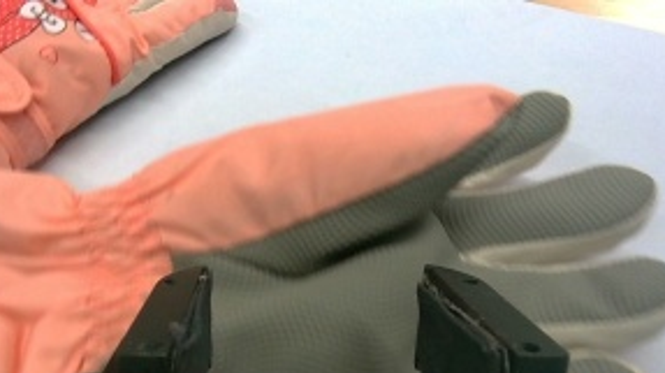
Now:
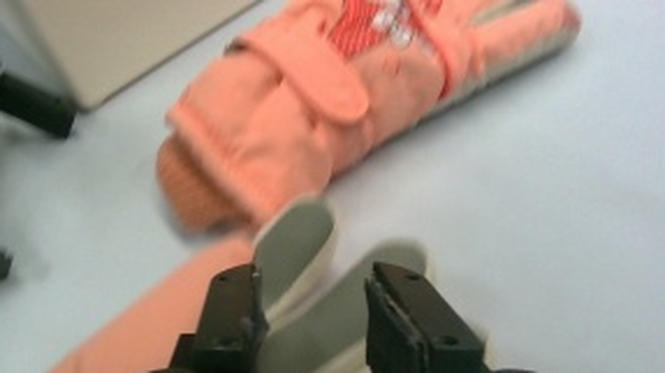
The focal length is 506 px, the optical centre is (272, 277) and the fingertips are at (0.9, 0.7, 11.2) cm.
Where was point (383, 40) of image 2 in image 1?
[35, 29]
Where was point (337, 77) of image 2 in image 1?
out of view
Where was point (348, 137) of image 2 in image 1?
[19, 129]
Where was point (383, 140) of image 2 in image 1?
[66, 129]
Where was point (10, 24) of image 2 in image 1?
out of view
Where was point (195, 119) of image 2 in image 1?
out of view
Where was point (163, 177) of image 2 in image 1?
out of view
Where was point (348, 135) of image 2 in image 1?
[18, 127]
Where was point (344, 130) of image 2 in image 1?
[10, 122]
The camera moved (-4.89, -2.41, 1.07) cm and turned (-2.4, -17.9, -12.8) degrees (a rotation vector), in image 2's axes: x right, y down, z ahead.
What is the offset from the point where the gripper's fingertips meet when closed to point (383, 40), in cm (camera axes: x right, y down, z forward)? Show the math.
Same point in image 1: (35, 29)
Lens distortion: small
Corrected for the turn = (35, 29) rotated by (2.4, 17.9, 12.8) degrees = (262, -6)
Parallax in x = 262 - 383 = -121 px
Pixels from centre = 262 - 272 = -10 px
Depth = (focal length × move right - pixels from centre × move ahead) / parallax = (506 × (-4.89) - (-10) × 1.07) / (-121) = (-2474.34 - (-10.7)) / (-121) = -2463.64 / (-121) = 20.4 cm
Right of the camera = (x - centre x) × depth / focal length = (383 - 272) × 20.4 / 506 = 4.5 cm
Down from the camera = (y - centre y) × depth / focal length = (40 - 277) × 20.4 / 506 = -9.6 cm
Offset = (right, down, depth) - fingertips = (4.5, -9.6, 20.4) - (0.9, 0.7, 11.2) = (3.6, -10.3, 9.2) cm
Would closing now pinch that exact spot? no
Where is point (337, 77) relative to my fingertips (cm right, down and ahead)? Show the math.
Same point in image 1: out of view, so can't triangulate
Depth ≈ 19.5 cm
Right of the camera = (x - centre x) × depth / focal length = (337 - 272) × 19.5 / 506 = 2.5 cm
Down from the camera = (y - centre y) × depth / focal length = (77 - 277) × 19.5 / 506 = -7.7 cm
Offset = (right, down, depth) - fingertips = (2.5, -7.7, 19.5) - (0.9, 0.7, 11.2) = (1.6, -8.4, 8.3) cm
Would closing now pinch that exact spot? no
